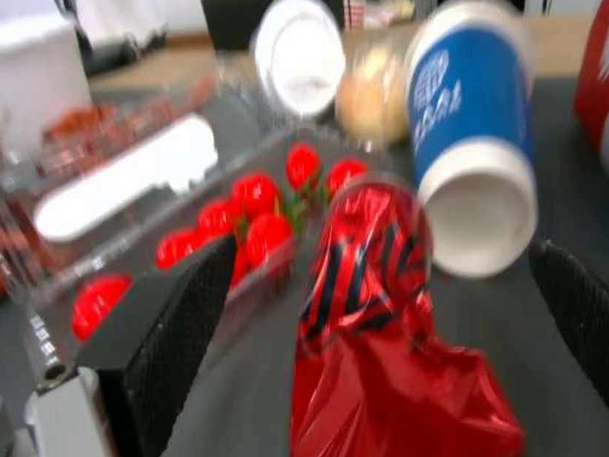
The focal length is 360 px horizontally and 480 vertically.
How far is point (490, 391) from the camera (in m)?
0.11
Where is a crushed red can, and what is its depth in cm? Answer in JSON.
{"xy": [379, 316], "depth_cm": 14.2}
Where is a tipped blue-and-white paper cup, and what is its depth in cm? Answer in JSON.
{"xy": [470, 148], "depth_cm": 16.9}
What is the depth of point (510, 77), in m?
0.20
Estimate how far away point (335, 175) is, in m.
0.24
